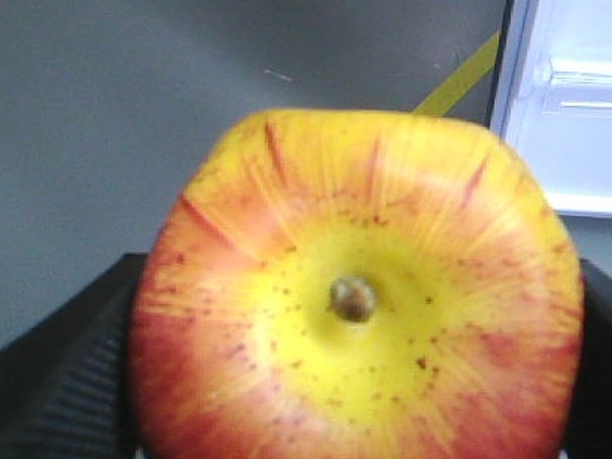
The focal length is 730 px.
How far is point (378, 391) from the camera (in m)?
0.093
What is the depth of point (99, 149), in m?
1.456
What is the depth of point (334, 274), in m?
0.100
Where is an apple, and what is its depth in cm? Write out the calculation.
Position in the image: (356, 319)
Endpoints: (133, 307), (581, 307)
Size in pixels = 581 - 133 = 448 px
True size ≈ 6.0 cm
Depth = focal length · true size / size in pixels = 730 · 6.0 / 448 = 9.8 cm
